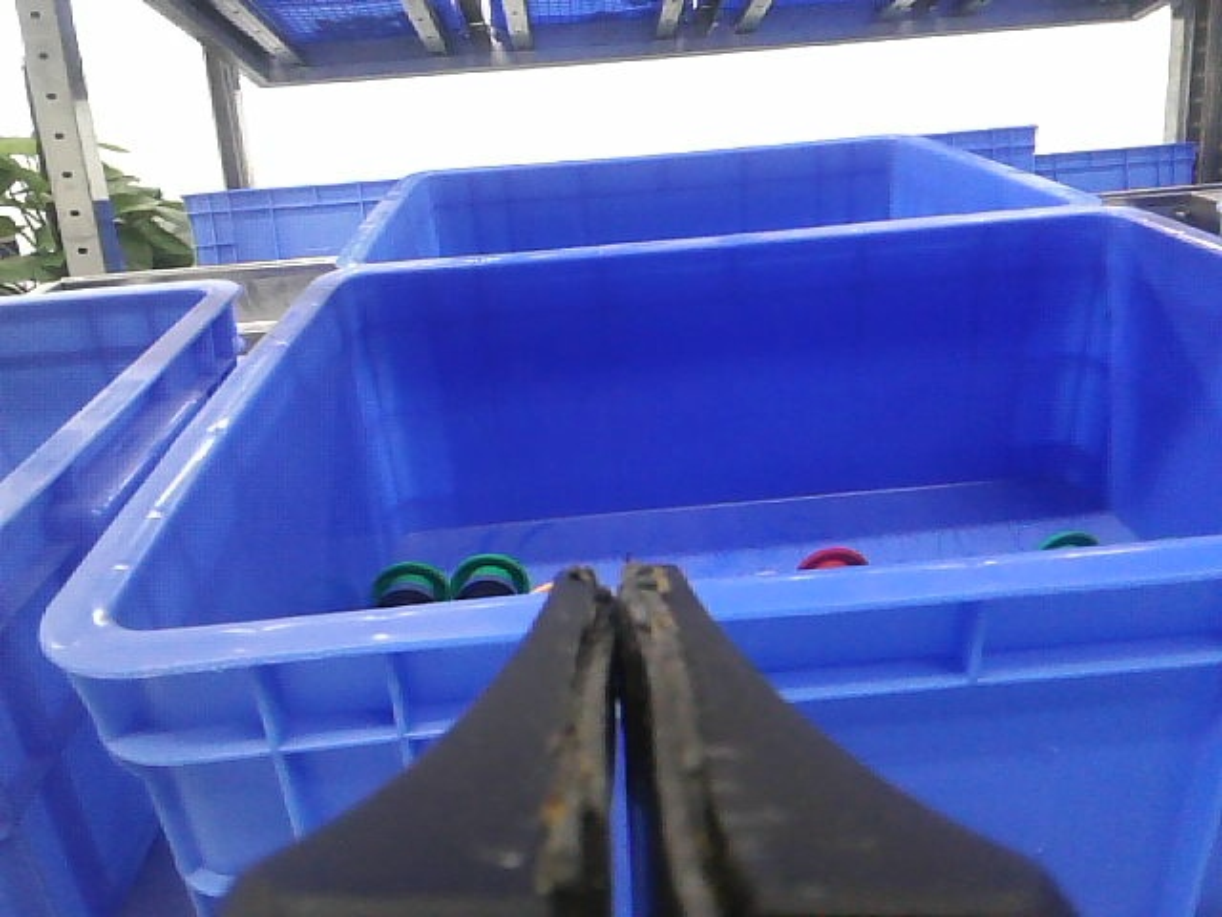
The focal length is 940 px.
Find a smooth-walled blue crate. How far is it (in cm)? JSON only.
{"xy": [506, 209], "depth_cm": 77.3}
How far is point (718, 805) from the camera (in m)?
0.064
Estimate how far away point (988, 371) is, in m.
0.530
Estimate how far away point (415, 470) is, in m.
0.526
